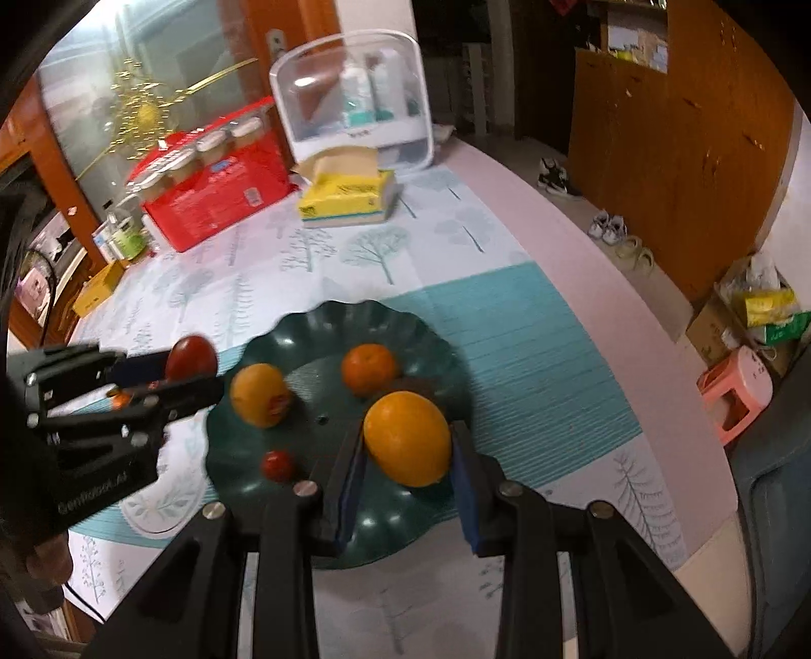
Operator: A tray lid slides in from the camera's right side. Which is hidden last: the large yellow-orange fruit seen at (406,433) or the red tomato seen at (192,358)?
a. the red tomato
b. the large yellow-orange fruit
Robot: a
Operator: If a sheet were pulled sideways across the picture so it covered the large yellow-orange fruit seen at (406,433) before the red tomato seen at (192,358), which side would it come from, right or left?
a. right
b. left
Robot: a
